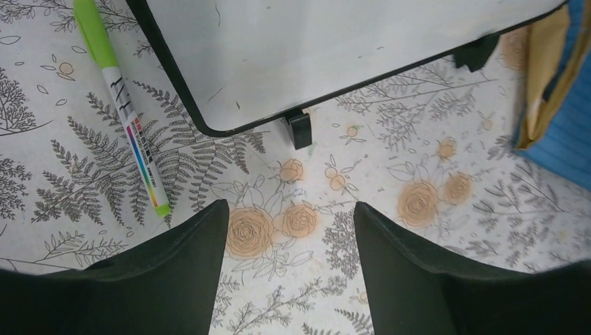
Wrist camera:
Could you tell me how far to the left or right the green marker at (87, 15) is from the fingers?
125 millimeters to the left, roughly.
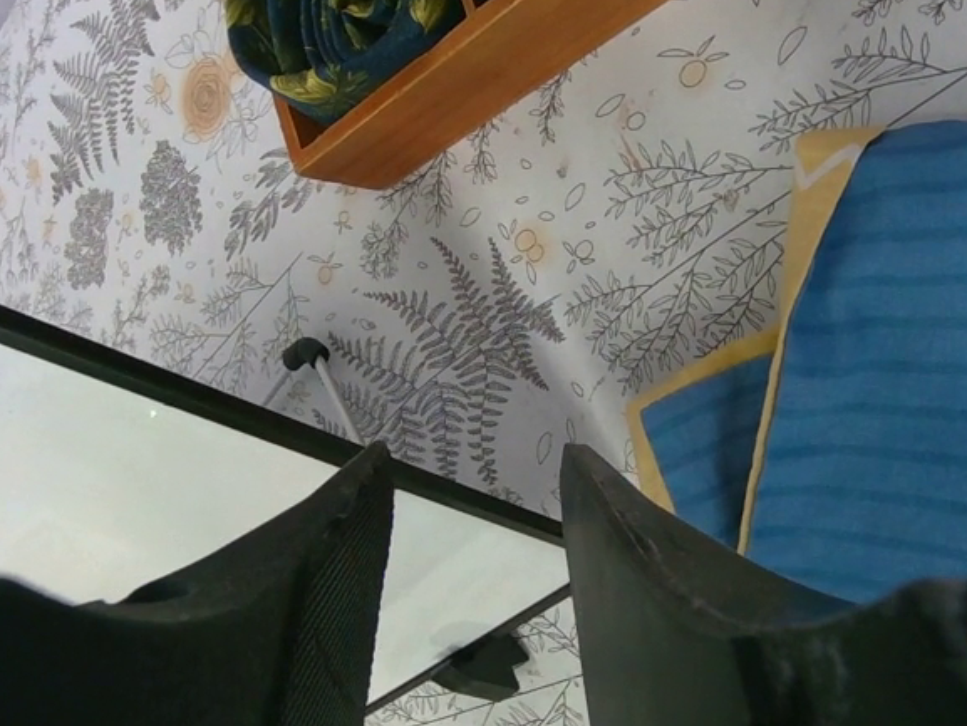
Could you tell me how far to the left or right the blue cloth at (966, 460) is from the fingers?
120 millimeters to the right, roughly.
